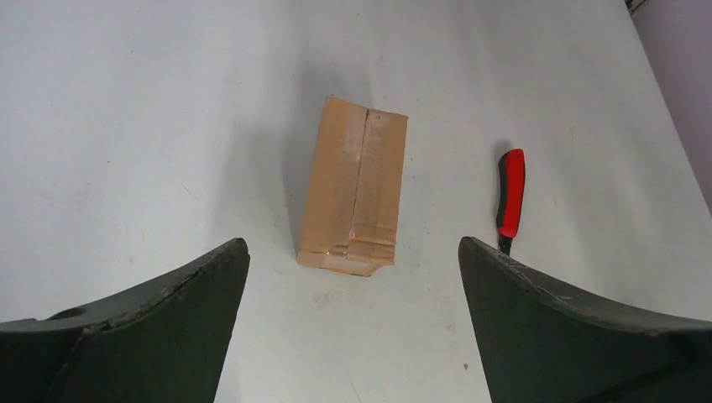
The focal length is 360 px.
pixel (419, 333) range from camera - 0.474 m
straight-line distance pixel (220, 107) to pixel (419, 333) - 0.410 m
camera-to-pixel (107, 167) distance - 0.448 m
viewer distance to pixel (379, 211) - 0.377 m
